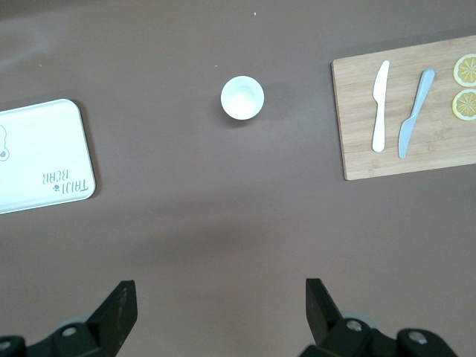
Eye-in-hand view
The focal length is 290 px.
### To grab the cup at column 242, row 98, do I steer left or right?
right

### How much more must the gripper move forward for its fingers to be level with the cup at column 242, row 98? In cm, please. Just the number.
40.9

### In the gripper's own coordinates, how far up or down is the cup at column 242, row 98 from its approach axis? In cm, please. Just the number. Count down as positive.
-16.9

